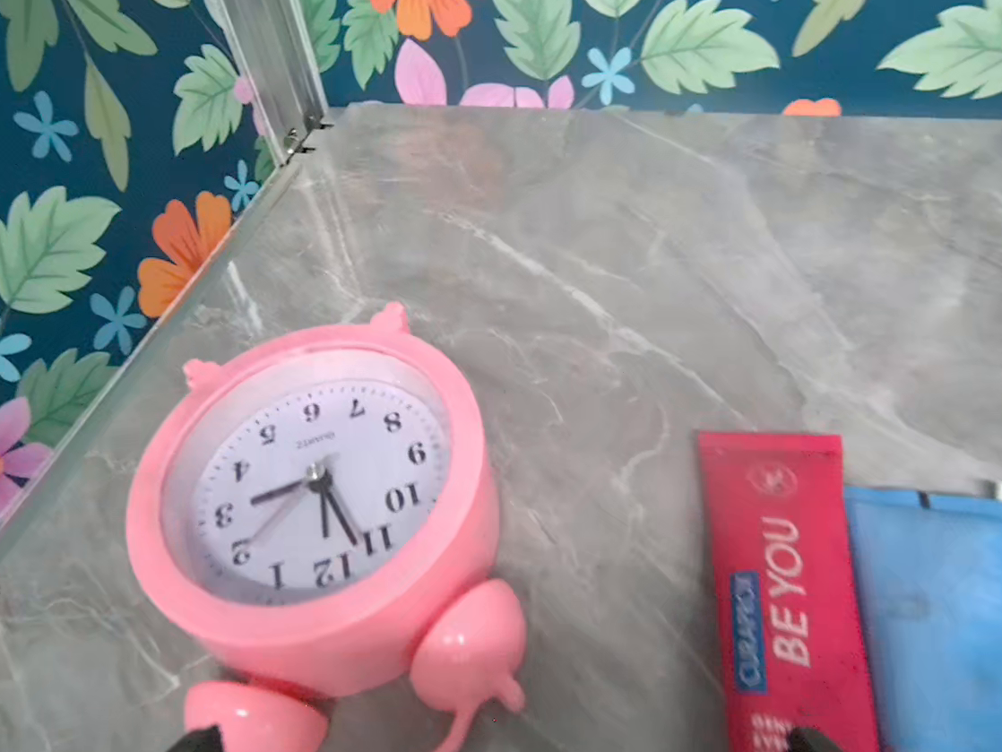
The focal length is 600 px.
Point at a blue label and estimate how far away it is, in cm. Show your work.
Location: (748, 596)
Opposite edges: (744, 572), (752, 693)
Span in the image = √((752 − 744)² + (693 − 572)²) = 121 px
Real span ≈ 3.1 cm
Depth = focal length × real span / span in the image = 600 × 3.1 / 121 = 15.4 cm
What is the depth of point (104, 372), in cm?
33.1
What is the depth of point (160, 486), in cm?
17.9
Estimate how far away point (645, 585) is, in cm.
18.6
